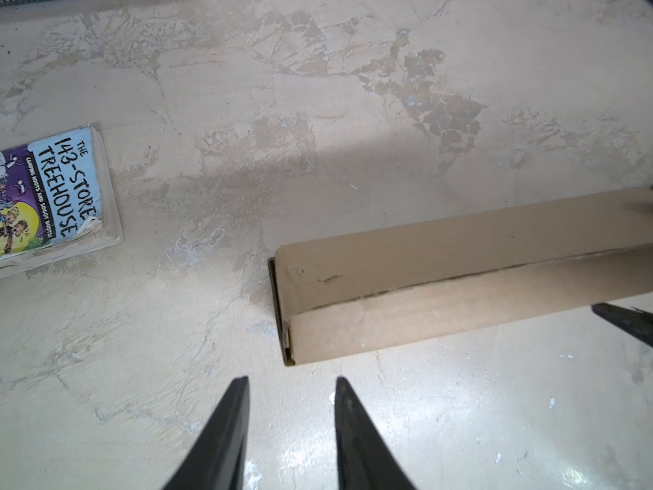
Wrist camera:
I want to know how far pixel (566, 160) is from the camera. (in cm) about 39.2 cm
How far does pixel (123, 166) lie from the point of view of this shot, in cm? about 28.6 cm
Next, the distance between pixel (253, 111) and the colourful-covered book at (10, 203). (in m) about 0.272 m
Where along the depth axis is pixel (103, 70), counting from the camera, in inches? about 11.9 in
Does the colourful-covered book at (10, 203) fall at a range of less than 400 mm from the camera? yes
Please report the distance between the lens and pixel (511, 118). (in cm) about 39.1 cm
